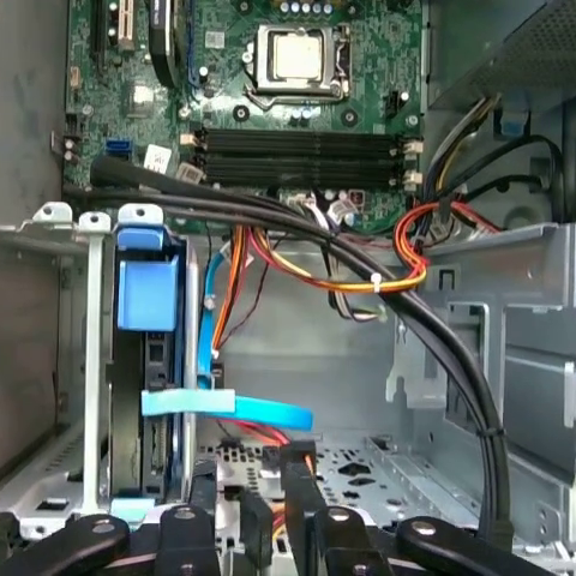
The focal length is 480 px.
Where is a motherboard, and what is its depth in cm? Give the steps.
Location: (250, 95)
Endpoints: (67, 112), (421, 117)
Span in pixels = √((421 - 67)² + (117 - 112)²) = 354 px
True span ≈ 24.3 cm
Depth = focal length · true span / span in pixels = 480 · 24.3 / 354 = 32.9 cm
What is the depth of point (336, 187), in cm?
32.0
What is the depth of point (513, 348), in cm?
21.9
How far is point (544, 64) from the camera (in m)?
0.269
